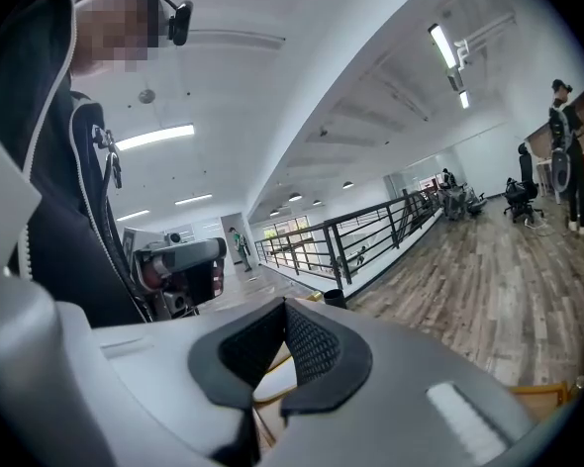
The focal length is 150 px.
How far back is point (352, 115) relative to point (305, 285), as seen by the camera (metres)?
0.61m

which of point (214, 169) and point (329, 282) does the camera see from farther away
Point (214, 169)

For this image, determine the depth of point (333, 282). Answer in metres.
2.13m

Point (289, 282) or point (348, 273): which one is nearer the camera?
Point (348, 273)

